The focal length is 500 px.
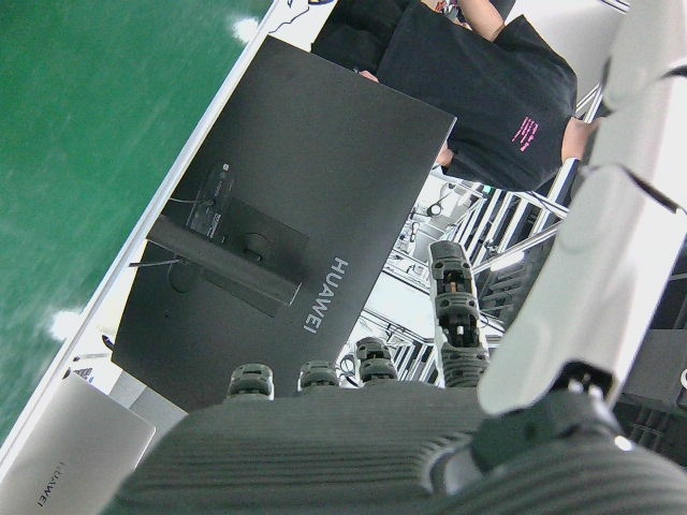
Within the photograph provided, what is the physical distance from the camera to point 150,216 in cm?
27.6

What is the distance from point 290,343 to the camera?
0.691m

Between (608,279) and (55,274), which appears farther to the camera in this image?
(55,274)

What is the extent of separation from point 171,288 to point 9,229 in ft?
1.911

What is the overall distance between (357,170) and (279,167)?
0.353 ft

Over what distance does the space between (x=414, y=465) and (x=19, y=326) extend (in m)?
0.194

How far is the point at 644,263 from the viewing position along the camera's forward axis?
67mm

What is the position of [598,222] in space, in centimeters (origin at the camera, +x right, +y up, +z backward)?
(3.6, 0.5, -7.0)

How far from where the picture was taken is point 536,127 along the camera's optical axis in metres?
1.154

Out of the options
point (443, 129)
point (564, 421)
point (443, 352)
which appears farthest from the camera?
point (443, 129)

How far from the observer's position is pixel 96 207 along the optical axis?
0.219m

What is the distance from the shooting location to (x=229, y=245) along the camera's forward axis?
0.697m

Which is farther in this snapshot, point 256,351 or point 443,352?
point 256,351

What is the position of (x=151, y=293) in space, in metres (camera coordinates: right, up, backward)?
(-0.287, -0.048, -0.740)

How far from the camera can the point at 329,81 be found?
2.150 ft

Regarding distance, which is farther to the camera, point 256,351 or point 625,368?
point 256,351

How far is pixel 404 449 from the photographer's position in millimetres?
78

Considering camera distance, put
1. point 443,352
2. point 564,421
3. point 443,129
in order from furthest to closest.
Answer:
point 443,129 → point 443,352 → point 564,421

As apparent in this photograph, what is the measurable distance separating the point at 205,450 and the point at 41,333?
181 mm

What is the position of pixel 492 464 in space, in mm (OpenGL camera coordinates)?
(21, -29, -72)

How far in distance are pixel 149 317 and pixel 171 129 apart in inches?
22.06

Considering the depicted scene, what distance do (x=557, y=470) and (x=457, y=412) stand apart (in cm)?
2.6

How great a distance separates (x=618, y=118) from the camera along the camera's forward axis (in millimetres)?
75
